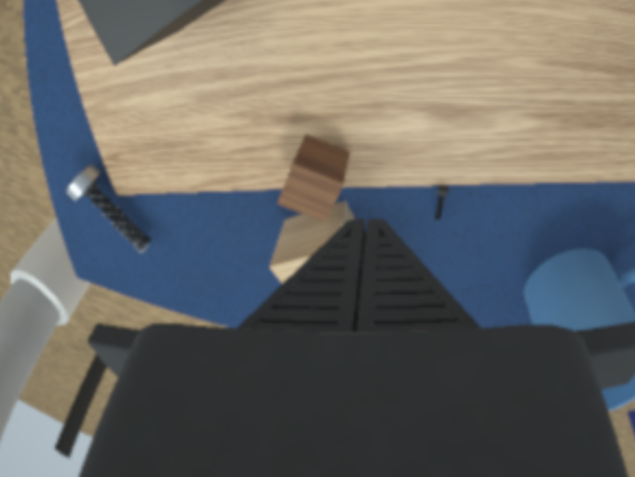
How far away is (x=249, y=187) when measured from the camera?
0.864ft

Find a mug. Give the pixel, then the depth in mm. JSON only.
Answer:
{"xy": [598, 302], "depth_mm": 216}

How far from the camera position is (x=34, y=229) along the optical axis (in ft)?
4.730

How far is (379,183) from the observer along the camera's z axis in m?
0.245

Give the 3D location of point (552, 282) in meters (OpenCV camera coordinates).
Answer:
(0.168, 0.036, 0.252)

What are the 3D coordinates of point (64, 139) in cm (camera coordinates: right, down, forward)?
(-20.4, -6.9, 26.7)

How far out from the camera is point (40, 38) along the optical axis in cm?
21.4

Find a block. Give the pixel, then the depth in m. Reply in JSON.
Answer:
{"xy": [315, 179], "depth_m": 0.208}

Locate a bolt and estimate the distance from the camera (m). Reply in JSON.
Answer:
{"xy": [106, 207], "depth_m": 0.278}

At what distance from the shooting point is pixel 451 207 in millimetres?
250

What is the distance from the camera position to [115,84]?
22.8 cm

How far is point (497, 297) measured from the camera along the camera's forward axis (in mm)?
301

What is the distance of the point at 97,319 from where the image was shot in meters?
1.787

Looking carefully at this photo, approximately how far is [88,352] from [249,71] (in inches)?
96.48
